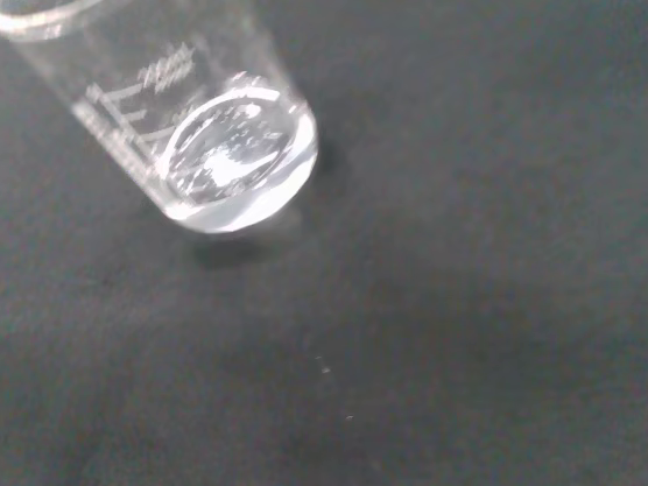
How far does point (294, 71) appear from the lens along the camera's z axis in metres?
0.29

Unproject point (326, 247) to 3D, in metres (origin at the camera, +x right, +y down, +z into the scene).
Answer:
(0.001, 0.002, 0.237)

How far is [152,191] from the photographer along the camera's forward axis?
24.9cm

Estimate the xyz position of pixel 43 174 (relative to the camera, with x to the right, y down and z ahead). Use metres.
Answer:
(-0.124, -0.030, 0.315)

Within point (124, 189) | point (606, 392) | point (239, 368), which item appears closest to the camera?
point (606, 392)

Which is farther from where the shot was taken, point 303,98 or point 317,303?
point 303,98

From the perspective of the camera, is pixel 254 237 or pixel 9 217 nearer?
pixel 254 237

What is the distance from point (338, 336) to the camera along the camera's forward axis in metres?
0.22

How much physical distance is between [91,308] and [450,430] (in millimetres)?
140

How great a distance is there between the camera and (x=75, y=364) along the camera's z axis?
24.7cm

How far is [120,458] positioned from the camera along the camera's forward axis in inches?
8.62

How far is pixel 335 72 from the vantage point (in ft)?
0.94

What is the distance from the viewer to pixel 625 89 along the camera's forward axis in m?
0.23

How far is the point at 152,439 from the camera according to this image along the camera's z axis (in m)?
0.22

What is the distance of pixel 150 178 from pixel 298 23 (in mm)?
112

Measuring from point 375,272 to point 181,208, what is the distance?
7.4 centimetres

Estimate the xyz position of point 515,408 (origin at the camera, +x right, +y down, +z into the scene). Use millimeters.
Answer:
(50, 43, 186)

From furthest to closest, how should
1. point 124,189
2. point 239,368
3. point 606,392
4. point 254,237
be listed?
point 124,189 > point 254,237 > point 239,368 > point 606,392

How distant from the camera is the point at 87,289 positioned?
10.45 inches

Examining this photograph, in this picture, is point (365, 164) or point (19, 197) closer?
point (365, 164)

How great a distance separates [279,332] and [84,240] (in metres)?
0.10

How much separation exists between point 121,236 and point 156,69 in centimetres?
9.0

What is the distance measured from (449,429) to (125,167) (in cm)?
13.7
